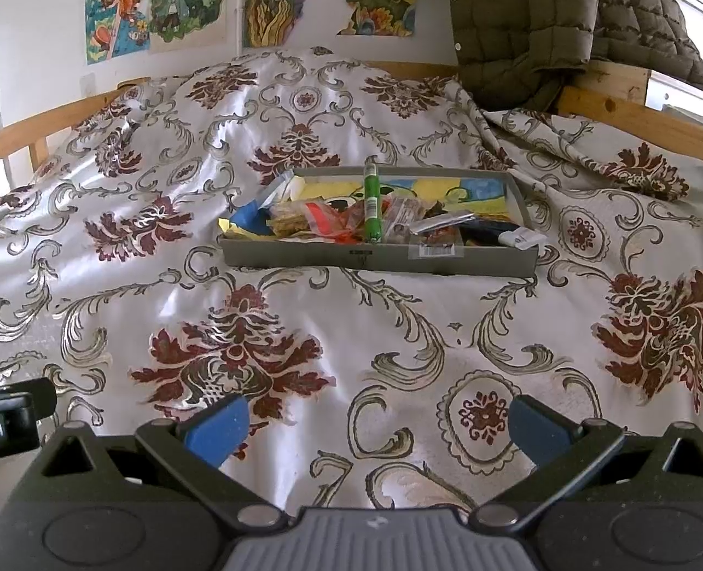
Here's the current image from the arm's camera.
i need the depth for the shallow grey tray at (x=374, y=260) Around 421 millimeters.
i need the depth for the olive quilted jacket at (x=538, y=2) Around 623 millimeters.
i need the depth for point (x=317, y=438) Around 257 millimeters.
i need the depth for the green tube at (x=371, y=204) Around 436 millimeters.
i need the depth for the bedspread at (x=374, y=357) Around 331 millimeters.
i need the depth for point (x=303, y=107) Around 747 millimeters.
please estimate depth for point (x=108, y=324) Around 331 millimeters.
